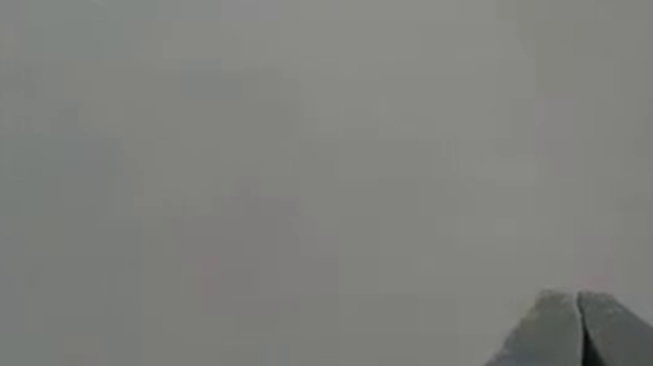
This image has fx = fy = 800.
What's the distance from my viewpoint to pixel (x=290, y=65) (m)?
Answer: about 0.209 metres
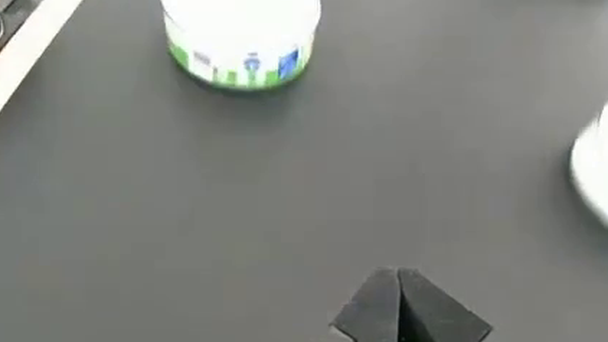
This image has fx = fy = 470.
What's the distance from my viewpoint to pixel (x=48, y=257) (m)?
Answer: about 0.203 metres
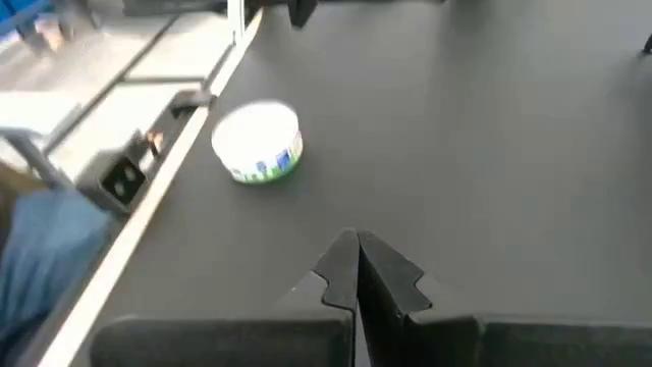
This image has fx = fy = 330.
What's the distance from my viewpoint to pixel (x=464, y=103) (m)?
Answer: about 0.350 metres
